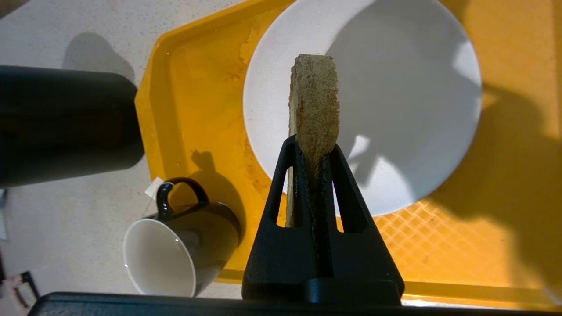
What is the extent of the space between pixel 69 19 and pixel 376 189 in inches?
18.33

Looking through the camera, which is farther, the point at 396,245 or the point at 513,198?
the point at 396,245

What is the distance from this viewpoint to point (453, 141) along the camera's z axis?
0.734 ft

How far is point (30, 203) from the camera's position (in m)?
0.50

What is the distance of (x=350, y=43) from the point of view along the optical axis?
0.25 m

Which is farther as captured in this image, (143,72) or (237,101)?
(143,72)

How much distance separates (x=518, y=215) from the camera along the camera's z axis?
0.23 meters

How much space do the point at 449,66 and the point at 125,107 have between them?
0.36 meters

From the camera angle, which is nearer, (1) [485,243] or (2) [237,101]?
(1) [485,243]

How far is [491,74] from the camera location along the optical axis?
22.4 centimetres

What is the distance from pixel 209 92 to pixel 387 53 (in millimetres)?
193

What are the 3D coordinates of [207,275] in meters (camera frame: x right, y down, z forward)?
(-0.074, 0.115, 0.274)

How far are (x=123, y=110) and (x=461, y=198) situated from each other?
386 millimetres

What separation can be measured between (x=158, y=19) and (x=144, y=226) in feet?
0.79

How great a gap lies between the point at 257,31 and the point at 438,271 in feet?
0.96

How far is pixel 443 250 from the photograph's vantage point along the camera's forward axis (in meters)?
0.26

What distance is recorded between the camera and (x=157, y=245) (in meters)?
0.30

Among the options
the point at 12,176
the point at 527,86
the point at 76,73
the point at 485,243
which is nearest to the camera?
the point at 527,86

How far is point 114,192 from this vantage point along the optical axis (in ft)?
1.37

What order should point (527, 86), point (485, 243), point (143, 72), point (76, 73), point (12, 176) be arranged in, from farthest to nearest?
point (143, 72) → point (76, 73) → point (12, 176) → point (485, 243) → point (527, 86)

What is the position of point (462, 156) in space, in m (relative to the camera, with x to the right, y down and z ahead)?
(0.142, -0.002, 0.220)

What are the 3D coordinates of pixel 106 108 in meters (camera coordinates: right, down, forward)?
(-0.210, -0.061, 0.331)

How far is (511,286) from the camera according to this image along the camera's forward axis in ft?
0.80
